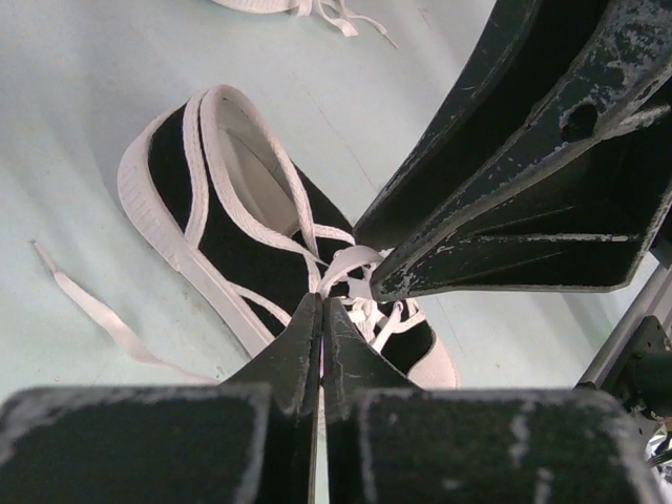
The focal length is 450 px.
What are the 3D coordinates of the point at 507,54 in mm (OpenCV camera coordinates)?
(48, -55, 126)

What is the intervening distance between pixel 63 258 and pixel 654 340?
1.909 ft

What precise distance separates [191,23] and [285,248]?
196mm

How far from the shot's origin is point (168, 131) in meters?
0.207

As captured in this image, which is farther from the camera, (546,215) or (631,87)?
(546,215)

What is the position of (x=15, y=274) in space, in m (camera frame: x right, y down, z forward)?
(-0.151, 0.011, 0.208)

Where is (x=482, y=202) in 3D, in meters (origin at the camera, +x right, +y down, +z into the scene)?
(0.038, -0.013, 0.119)

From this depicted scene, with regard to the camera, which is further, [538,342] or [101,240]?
[538,342]

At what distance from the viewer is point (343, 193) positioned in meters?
0.336

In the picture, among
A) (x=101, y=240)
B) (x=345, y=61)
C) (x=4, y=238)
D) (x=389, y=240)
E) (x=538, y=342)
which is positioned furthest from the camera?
(x=538, y=342)

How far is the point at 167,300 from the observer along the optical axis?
0.243 metres

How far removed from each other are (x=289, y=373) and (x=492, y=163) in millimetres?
75

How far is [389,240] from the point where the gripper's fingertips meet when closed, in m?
0.036

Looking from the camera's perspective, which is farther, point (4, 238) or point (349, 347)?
point (4, 238)

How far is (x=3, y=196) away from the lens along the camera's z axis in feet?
0.703

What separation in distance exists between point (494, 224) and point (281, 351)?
0.073 meters

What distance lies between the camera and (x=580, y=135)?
10.2 centimetres

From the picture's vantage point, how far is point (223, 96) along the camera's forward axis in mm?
199

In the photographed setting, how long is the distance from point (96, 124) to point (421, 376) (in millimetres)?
239

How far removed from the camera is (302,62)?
0.353m

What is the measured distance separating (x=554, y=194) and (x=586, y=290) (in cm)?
3.7

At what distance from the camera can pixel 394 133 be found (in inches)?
15.23

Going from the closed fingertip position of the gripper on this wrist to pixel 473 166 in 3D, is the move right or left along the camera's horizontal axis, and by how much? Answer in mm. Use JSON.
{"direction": "right", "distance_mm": 49}

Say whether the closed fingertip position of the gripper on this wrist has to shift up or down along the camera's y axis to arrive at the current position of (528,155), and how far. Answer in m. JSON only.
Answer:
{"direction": "up", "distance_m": 0.042}

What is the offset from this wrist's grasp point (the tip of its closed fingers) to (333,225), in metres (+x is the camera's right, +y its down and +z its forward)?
(0.003, -0.032, 0.088)

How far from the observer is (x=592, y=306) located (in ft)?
1.587

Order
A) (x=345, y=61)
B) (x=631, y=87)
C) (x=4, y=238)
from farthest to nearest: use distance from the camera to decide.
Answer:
(x=345, y=61), (x=4, y=238), (x=631, y=87)
